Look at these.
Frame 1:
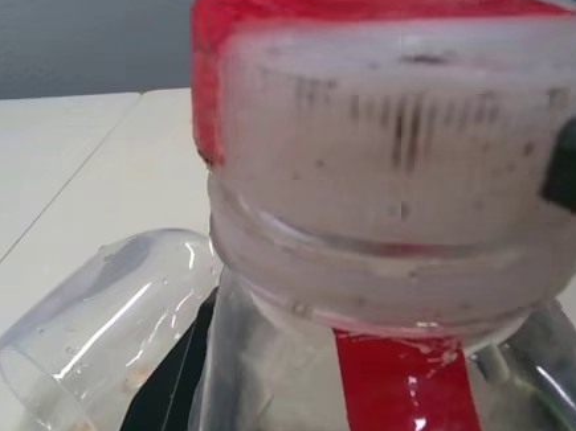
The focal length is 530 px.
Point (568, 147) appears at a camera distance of 5.4 centimeters.
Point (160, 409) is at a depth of 6.4 centimeters.
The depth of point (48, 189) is 41.4 centimeters.
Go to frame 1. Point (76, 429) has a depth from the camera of 18.6 centimeters.
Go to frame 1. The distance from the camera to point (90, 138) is 49.3 centimeters.
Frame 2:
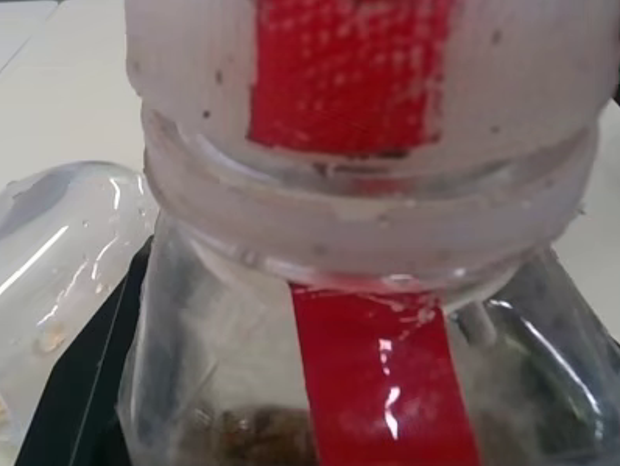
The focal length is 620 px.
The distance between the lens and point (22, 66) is 43.0 centimeters.
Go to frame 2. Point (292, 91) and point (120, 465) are 4.1 centimeters apart.
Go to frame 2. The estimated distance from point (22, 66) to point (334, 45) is 44.1 centimeters.
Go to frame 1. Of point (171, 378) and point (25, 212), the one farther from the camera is point (25, 212).
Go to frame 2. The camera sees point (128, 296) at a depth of 7.3 centimeters.
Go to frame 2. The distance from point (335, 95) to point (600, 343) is 4.1 centimeters.
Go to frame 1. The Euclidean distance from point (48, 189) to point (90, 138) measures 9.4 centimeters.
